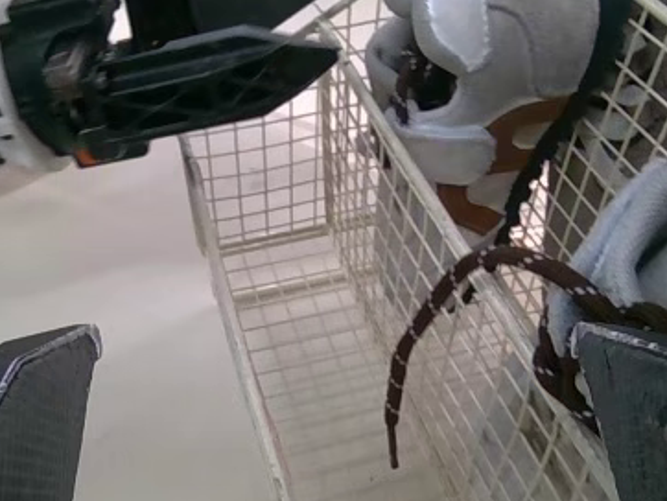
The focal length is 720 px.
I want to know how far the surface at x=39, y=424 is from the camera. In millimeters, please.

77 millimeters

From the camera, how far is the surface at x=271, y=43, in millimeters?

215 millimeters

Do you think the surface at x=319, y=286 or the surface at x=468, y=61 is closer to the camera?

The surface at x=468, y=61

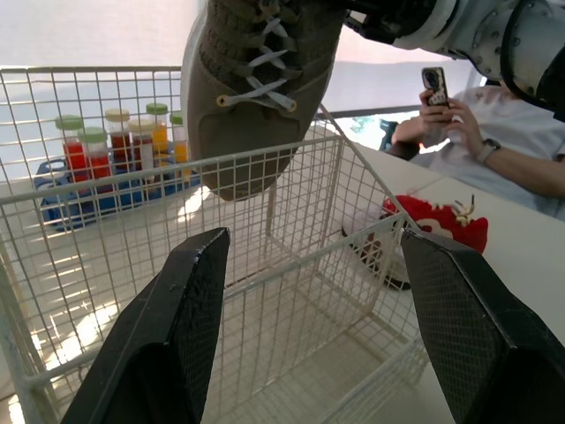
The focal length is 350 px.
I want to know how far the surface at x=532, y=165 is from the camera. In millimeters, please.

869 millimeters

From the camera, how far is the surface at x=517, y=176, in millimeters?

882 millimeters

Do you think the surface at x=139, y=302 or the surface at x=517, y=78 is closer to the camera?

The surface at x=139, y=302

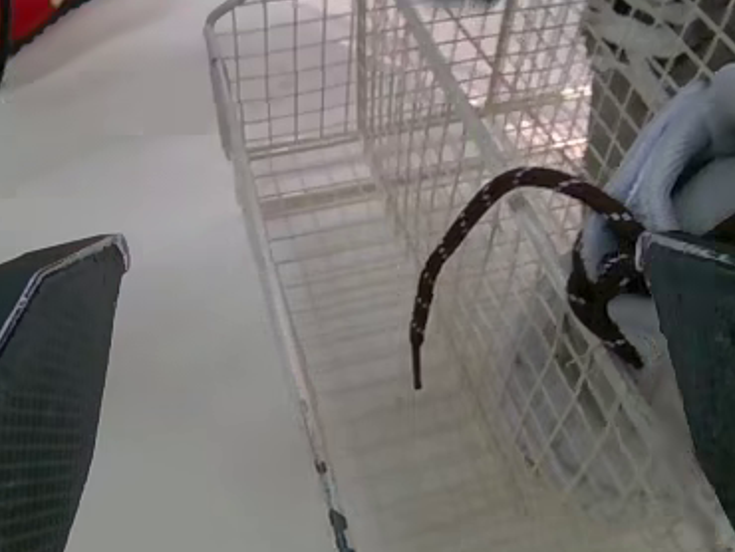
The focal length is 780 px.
I want to know how far the surface at x=352, y=451 is from the camera. In millimeters, please.

319 millimeters

From the camera, how far is the surface at x=594, y=114, in millimeters?

305 millimeters

Do you think the surface at x=318, y=237 or the surface at x=410, y=481 is closer to the camera?

The surface at x=410, y=481

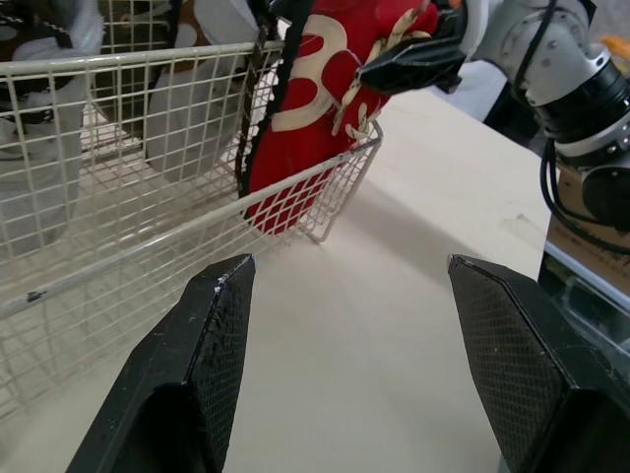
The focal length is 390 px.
I want to know how far the surface at x=204, y=309 is from the camera. In millimeters, please.

69 millimeters

From the camera, how far is the surface at x=533, y=329, in millimeters?

64 millimeters

Do you think the surface at x=227, y=439 or the surface at x=324, y=18 is closer to the camera?

The surface at x=227, y=439

